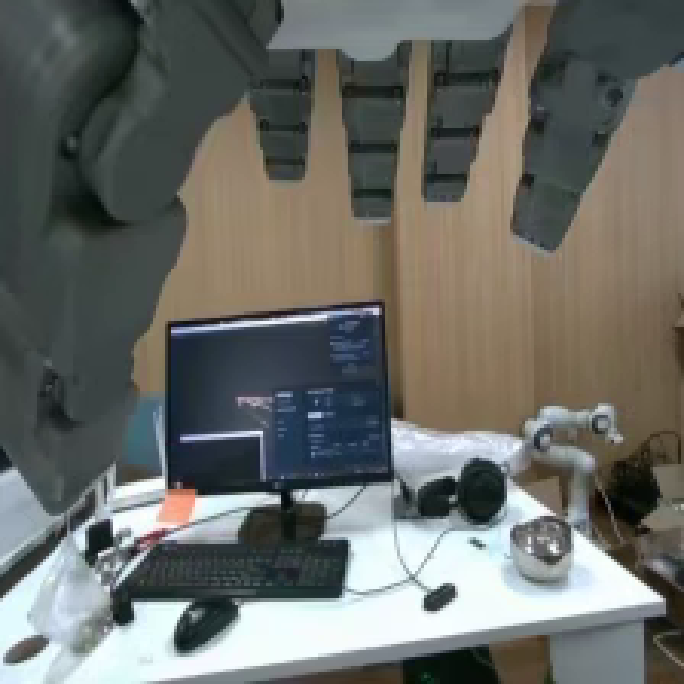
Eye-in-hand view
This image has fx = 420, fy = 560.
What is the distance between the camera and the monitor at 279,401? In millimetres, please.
It's about 1017 mm away.
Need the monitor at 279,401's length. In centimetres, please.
Around 54 cm, longest side.
